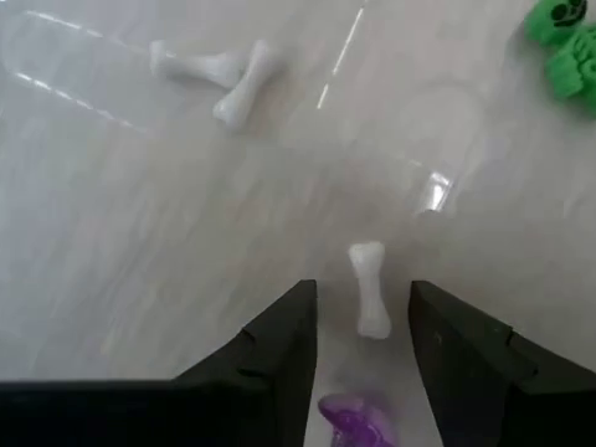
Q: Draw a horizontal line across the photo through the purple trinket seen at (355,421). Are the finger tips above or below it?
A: Above.
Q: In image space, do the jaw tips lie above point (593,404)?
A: Yes.
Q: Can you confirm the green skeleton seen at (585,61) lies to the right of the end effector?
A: Yes.
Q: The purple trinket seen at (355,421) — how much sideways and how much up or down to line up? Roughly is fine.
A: 3 mm to the left, then 26 mm down.
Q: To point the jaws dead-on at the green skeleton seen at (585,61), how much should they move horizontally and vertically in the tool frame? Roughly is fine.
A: 53 mm to the right, then 60 mm up.
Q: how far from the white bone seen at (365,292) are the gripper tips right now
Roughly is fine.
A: 5 mm.
